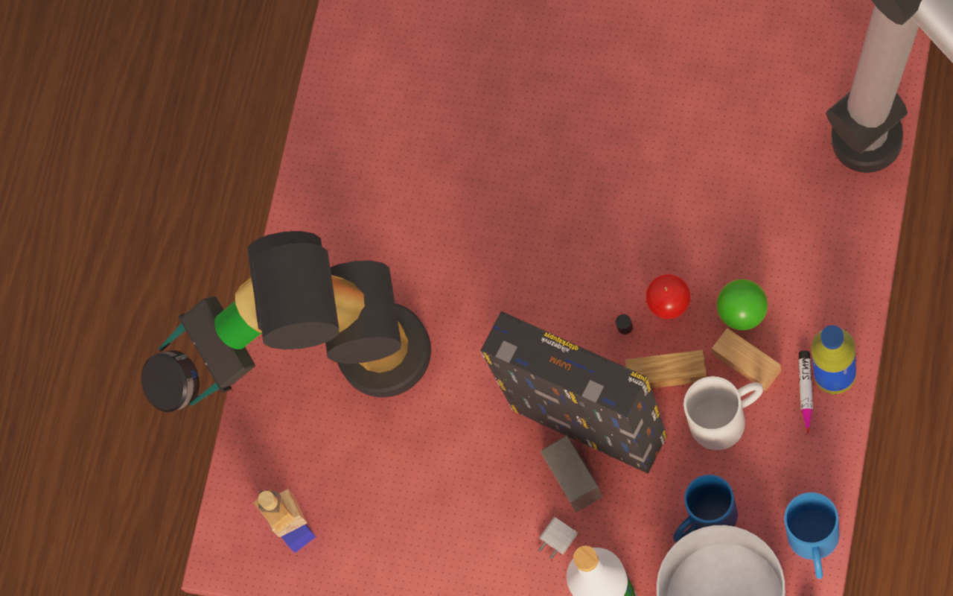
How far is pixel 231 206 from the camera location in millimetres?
4668

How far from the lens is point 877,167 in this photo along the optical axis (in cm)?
348.2

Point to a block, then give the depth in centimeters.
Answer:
(746,359), 340.9 centimeters

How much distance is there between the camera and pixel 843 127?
3400 millimetres

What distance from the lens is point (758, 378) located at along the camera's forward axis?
3.40 m

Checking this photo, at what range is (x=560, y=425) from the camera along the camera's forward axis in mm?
3402

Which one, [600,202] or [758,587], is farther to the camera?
[600,202]

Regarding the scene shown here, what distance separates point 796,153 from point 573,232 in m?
0.34

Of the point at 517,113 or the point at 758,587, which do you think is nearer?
the point at 758,587

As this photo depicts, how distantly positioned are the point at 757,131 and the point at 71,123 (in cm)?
171.8

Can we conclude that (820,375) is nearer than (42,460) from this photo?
Yes

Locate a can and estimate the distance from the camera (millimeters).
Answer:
[170,381], 3465 millimeters

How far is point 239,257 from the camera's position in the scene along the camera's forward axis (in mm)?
4633

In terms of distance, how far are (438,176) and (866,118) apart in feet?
2.12

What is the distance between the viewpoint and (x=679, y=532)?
130.02 inches

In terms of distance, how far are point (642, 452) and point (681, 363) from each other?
0.17 m

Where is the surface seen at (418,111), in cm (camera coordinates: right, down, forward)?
(-8.7, -27.7, 364.1)

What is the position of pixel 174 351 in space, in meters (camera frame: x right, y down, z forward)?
(-0.429, 0.076, 3.485)

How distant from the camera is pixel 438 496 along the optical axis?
3452 millimetres
